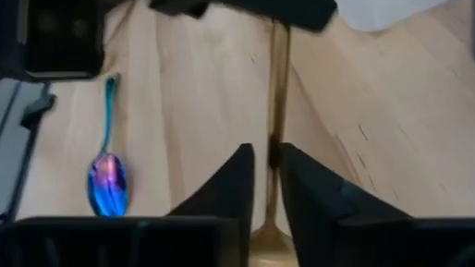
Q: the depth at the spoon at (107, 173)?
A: around 274 millimeters
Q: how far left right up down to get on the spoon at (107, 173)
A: left 134 millimeters, down 102 millimeters
